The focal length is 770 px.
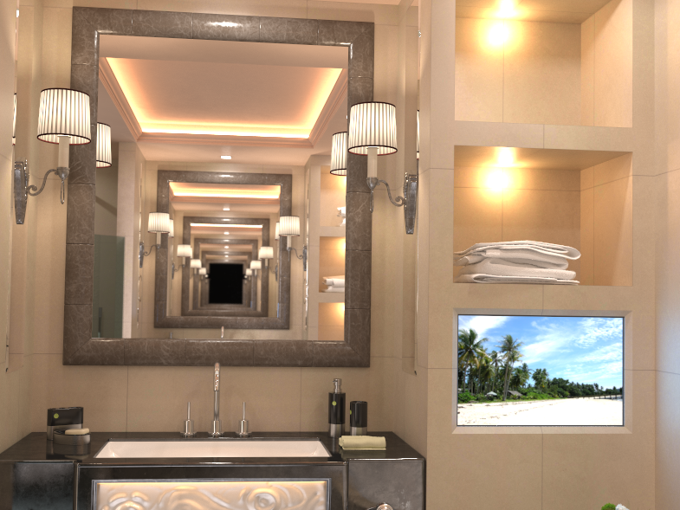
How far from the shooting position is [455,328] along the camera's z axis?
247 centimetres

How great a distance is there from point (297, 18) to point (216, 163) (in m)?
0.63

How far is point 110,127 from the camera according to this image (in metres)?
2.81

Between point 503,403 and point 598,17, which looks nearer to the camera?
point 503,403

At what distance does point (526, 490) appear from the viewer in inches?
97.2

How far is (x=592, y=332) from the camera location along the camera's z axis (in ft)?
8.38

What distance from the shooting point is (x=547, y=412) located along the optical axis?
2515 millimetres

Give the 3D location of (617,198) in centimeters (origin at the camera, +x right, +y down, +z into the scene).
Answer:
(95, -19, 268)

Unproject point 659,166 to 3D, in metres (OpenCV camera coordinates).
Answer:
(1.04, -0.29, 2.57)

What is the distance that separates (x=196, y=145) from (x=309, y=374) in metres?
0.96

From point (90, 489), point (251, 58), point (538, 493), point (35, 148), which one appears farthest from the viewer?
point (251, 58)

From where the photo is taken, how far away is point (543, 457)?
2.48 meters

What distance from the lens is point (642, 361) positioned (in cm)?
255

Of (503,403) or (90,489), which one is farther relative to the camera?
(503,403)

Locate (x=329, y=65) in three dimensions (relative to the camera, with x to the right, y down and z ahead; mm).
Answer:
(-41, -722, 2942)

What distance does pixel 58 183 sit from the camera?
2.79 m

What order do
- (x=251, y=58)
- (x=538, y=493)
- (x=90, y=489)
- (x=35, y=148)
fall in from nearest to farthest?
(x=90, y=489)
(x=538, y=493)
(x=35, y=148)
(x=251, y=58)

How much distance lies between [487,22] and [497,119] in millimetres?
372

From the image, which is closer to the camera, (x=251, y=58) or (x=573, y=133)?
(x=573, y=133)

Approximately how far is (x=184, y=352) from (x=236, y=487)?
633mm

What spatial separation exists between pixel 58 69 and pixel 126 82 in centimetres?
26

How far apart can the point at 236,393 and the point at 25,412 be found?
747mm

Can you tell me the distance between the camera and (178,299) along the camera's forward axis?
2808 millimetres
